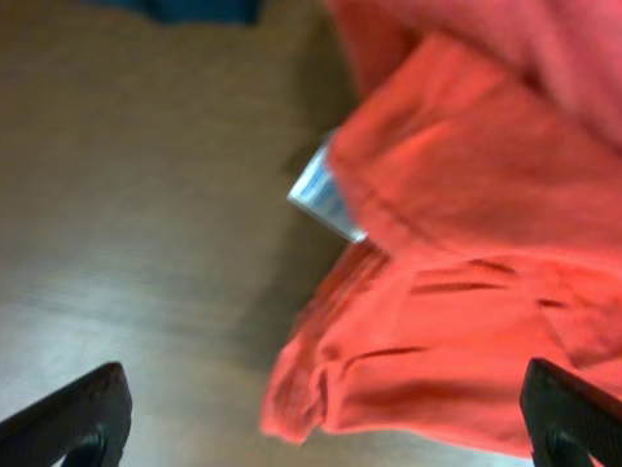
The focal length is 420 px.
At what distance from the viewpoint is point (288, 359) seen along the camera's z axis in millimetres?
192

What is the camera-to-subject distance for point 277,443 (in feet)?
0.769

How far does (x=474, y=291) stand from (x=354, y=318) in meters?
0.057

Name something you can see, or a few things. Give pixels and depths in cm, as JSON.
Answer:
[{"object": "shirt", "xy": [458, 323], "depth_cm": 19.7}, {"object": "white label", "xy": [327, 195], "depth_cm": 17.4}]

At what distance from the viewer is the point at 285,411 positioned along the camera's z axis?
0.640ft

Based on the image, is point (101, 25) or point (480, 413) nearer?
point (101, 25)

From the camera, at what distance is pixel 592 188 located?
0.156 metres

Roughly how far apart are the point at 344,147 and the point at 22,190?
0.496ft

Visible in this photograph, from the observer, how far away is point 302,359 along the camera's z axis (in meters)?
0.189

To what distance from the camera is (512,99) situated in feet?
0.504

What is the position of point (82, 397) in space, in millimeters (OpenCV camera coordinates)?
(-43, 31, 80)

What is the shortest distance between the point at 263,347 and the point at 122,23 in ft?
0.512

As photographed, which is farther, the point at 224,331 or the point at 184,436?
the point at 184,436

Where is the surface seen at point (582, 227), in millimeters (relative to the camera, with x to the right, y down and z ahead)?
(103, -2, 155)

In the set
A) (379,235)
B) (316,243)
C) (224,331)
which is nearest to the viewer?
(379,235)

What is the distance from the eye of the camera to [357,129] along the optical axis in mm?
155

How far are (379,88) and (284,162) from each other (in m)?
0.051

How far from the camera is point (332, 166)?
6.20 inches
